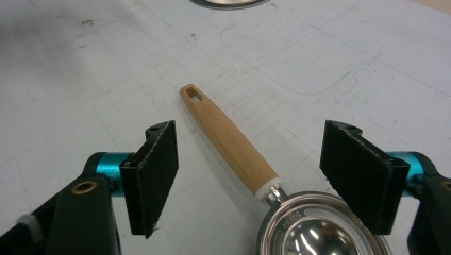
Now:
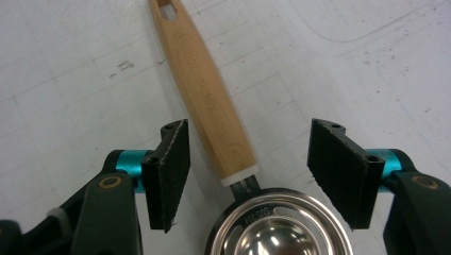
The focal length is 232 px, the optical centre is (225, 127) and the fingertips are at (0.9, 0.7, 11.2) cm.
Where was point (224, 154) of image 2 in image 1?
[253, 172]
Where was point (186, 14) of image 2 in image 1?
[207, 98]
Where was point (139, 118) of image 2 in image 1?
[184, 169]
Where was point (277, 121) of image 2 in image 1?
[286, 151]
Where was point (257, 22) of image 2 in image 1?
[254, 94]
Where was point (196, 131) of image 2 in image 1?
[229, 165]
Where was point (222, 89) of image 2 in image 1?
[242, 133]
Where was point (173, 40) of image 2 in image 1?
[202, 112]
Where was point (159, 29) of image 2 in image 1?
[191, 108]
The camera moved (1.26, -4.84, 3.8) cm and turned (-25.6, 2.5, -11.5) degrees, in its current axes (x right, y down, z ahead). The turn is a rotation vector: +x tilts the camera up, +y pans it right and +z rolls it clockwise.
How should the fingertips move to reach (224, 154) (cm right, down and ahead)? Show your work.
In image 1: (253, 172)
Lens distortion: small
With the camera's turn undone = (253, 172) rotated by (25.6, -2.5, 11.5) degrees = (244, 71)
Shift in y = 71 - 154 = -83 px
Pixels from centre = 71 - 127 = -56 px
Depth = (focal length * move down - pixels from centre * move ahead) / shift = (232 * (-4.84) - (-56) * 3.8) / (-83) = (-1122.88 - (-212.8)) / (-83) = -910.08 / (-83) = 11.0 cm
Right of the camera = (x - centre x) * depth / focal length = (224 - 225) * 11.0 / 232 = 0.0 cm
Down from the camera = (y - centre y) * depth / focal length = (154 - 127) * 11.0 / 232 = 1.3 cm
From the fingertips = (right, down, depth) - fingertips = (0.0, 1.3, 11.0) - (0.9, 0.7, 11.2) = (-0.9, 0.6, -0.2) cm
Would the fingertips close on that exact spot? yes
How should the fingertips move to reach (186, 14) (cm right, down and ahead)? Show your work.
In image 1: (207, 98)
Lens distortion: small
With the camera's turn undone = (207, 98) rotated by (25.6, -2.5, 11.5) degrees = (212, -27)
Shift in y = -27 - 14 = -41 px
Pixels from centre = -27 - 127 = -154 px
Depth = (focal length * move down - pixels from centre * move ahead) / shift = (232 * (-4.84) - (-154) * 3.8) / (-41) = (-1122.88 - (-585.2)) / (-41) = -537.68 / (-41) = 13.1 cm
Right of the camera = (x - centre x) * depth / focal length = (186 - 225) * 13.1 / 232 = -2.2 cm
Down from the camera = (y - centre y) * depth / focal length = (14 - 127) * 13.1 / 232 = -6.4 cm
From the fingertips = (right, down, depth) - fingertips = (-2.2, -6.4, 13.1) - (0.9, 0.7, 11.2) = (-3.1, -7.1, 1.9) cm
Would the fingertips close on that exact spot? no
